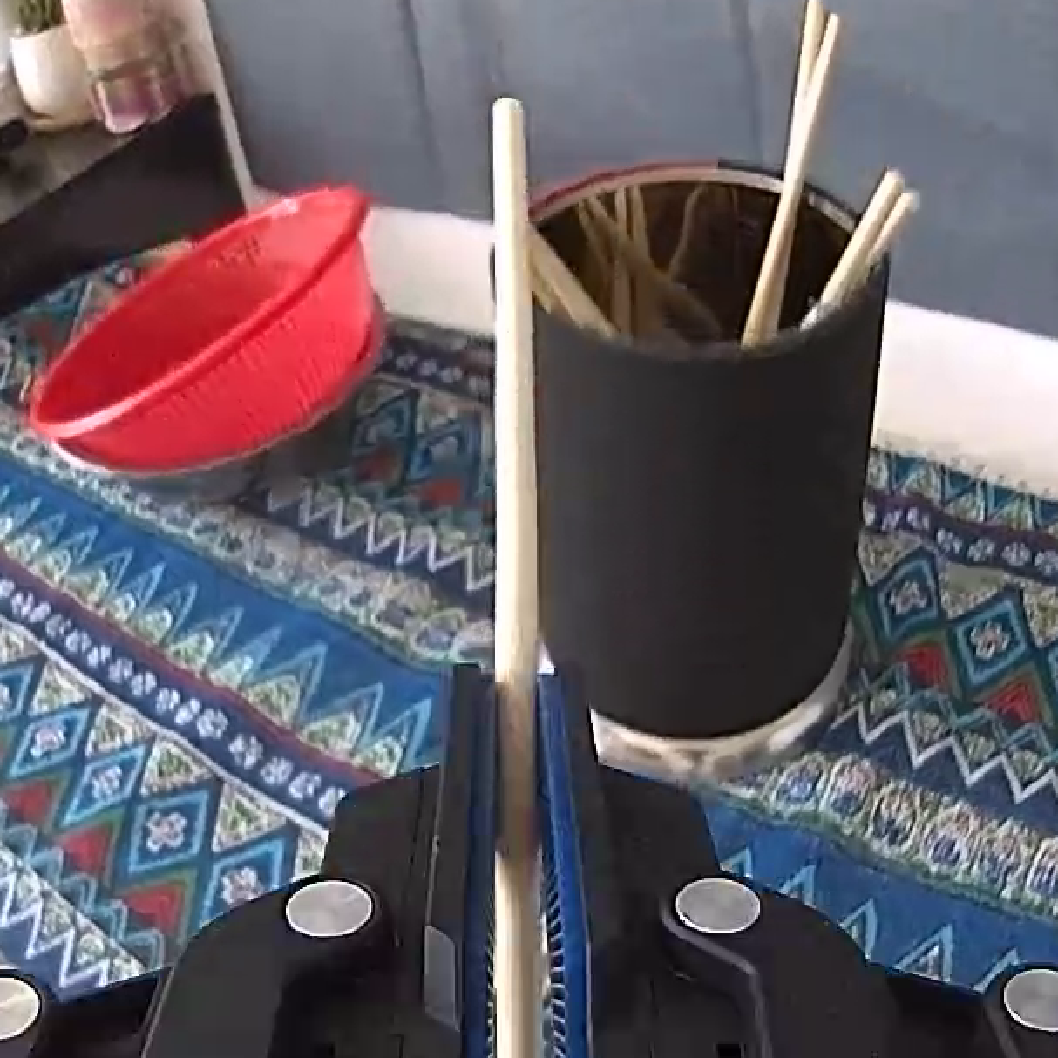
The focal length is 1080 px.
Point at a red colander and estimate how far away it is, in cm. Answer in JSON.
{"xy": [248, 332], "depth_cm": 39.8}
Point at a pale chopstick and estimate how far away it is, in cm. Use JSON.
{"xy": [509, 363], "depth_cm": 15.3}
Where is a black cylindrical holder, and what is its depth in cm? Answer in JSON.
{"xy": [703, 473], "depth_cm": 26.2}
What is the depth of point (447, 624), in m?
0.400
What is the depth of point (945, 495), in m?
0.414
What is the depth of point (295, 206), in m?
0.523
